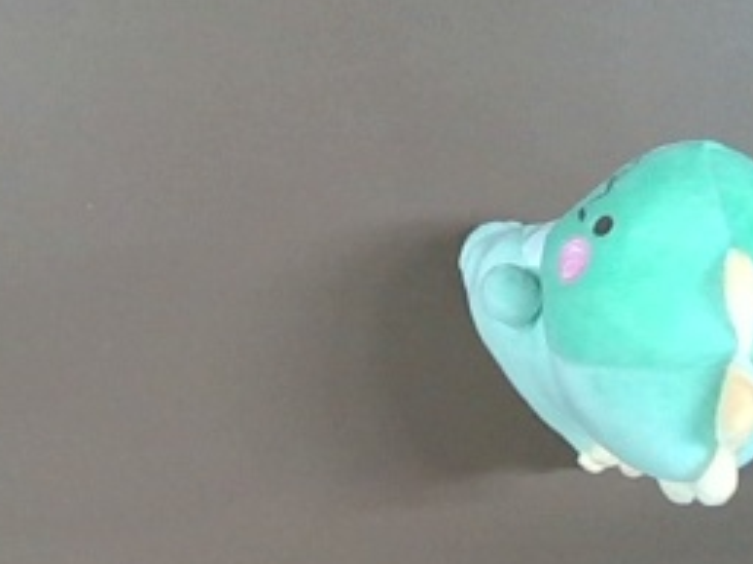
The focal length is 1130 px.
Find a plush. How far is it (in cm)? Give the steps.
Pixel: (661, 322)
Endpoints: (605, 181), (737, 484)
Size in pixels = √((737 - 605)² + (484 - 181)²) = 331 px
Real size ≈ 11.9 cm
Depth = focal length × real size / size in pixels = 1130 × 11.9 / 331 = 40.6 cm
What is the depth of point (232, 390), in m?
0.574
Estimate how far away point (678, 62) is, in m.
0.546
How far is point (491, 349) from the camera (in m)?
0.528
